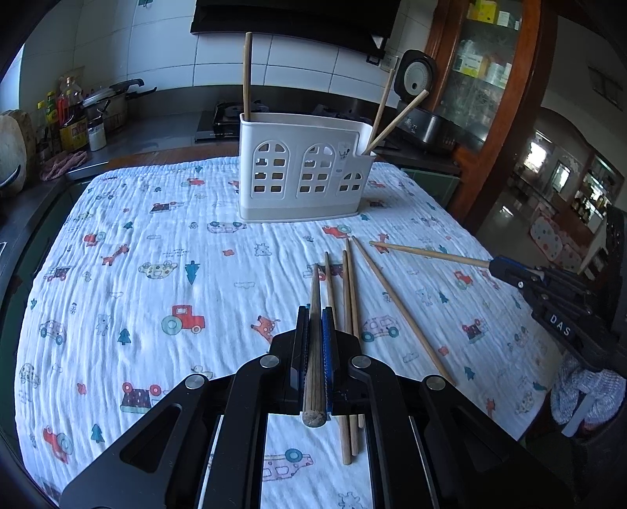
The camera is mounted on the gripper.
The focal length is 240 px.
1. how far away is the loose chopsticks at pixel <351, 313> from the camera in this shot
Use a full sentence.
In this image, the depth of the loose chopsticks at pixel <351, 313> is roughly 0.247 m.
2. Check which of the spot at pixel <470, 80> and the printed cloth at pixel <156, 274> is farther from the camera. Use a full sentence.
Of the pair the spot at pixel <470, 80> and the printed cloth at pixel <156, 274>, the one farther out is the spot at pixel <470, 80>.
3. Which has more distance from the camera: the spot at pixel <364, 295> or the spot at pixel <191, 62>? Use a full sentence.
Seen from the camera, of the spot at pixel <191, 62> and the spot at pixel <364, 295> the further one is the spot at pixel <191, 62>.
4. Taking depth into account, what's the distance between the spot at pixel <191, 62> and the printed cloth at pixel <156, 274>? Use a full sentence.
Measured in 3D, the distance from the spot at pixel <191, 62> to the printed cloth at pixel <156, 274> is 1.030 m.
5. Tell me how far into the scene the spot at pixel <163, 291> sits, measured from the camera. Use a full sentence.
The camera's distance to the spot at pixel <163, 291> comes out to 0.221 m.
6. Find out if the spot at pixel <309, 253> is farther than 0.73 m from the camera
nope
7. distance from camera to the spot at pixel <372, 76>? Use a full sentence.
Relative to the camera, the spot at pixel <372, 76> sits at a depth of 1.016 m.
